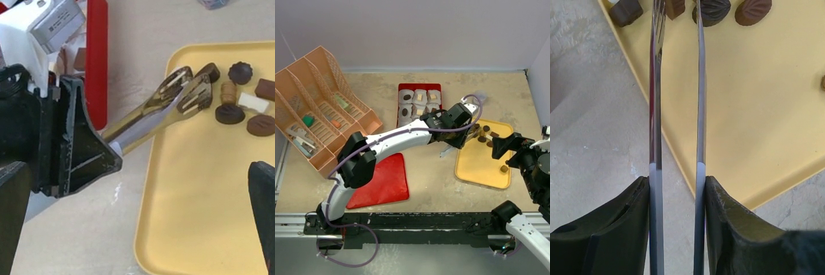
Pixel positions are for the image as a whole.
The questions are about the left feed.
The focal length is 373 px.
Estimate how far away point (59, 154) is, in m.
0.292
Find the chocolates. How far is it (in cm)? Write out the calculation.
Pixel: (247, 103)
Opposite edges: (239, 98), (267, 108)
Span in pixels = sqrt((267 - 239)**2 + (108 - 98)**2) = 30 px
Real span ~ 3.5 cm
Distance from the camera = focal length * real span / span in pixels = 373 * 3.5 / 30 = 43.5 cm
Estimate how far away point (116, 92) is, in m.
0.546
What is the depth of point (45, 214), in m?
0.506
